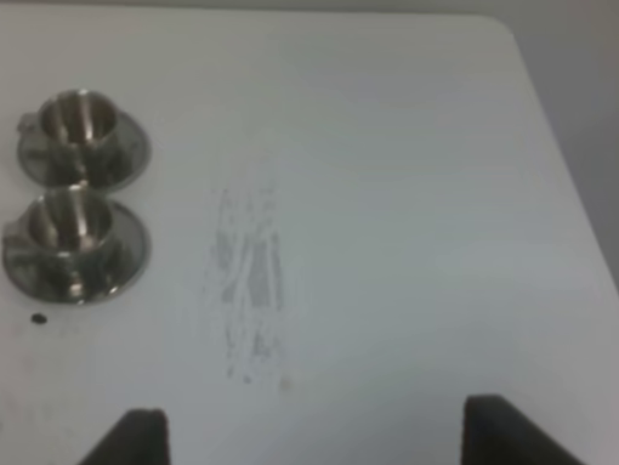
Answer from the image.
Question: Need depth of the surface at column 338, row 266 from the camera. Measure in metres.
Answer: Somewhere near 0.539 metres.

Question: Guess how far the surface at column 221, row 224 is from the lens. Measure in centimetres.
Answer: 55.2 centimetres or so.

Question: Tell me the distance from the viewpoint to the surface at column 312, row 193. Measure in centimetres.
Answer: Somewhere near 58.1 centimetres.

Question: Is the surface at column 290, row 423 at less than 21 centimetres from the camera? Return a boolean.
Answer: false

